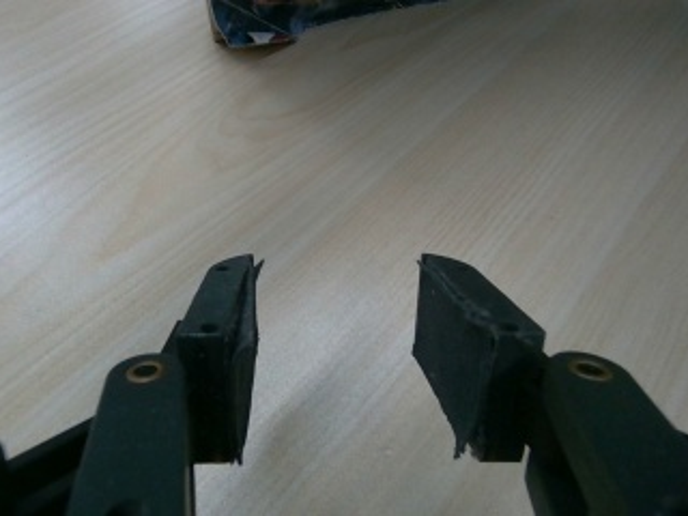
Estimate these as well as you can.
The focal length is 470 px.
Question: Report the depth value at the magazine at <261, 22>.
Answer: about 23.1cm

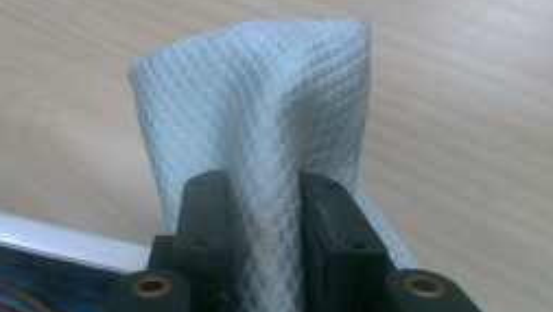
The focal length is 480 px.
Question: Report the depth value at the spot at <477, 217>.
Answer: about 18.6cm

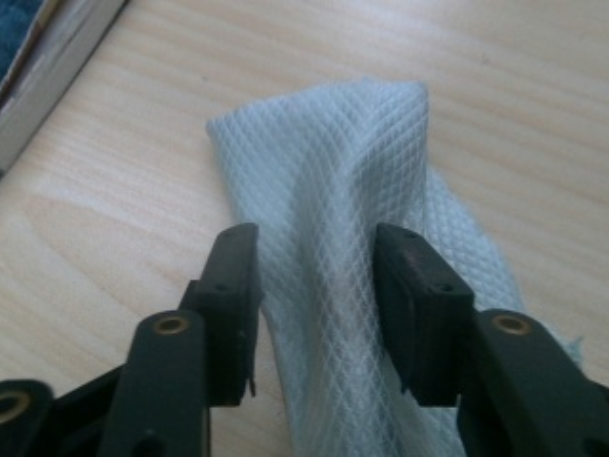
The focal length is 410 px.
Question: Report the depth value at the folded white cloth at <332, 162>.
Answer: about 9.8cm

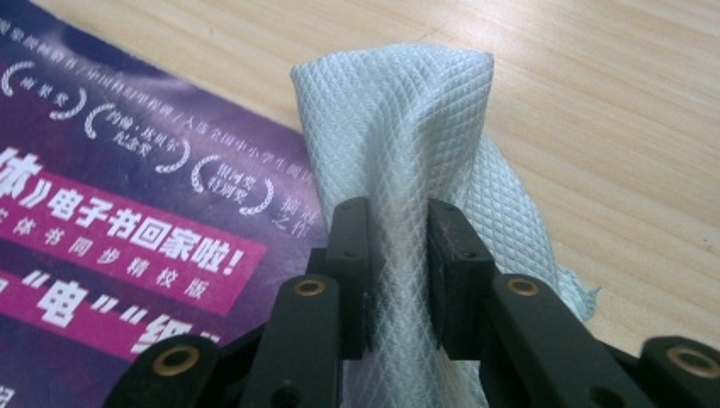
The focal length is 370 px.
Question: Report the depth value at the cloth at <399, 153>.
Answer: about 8.5cm

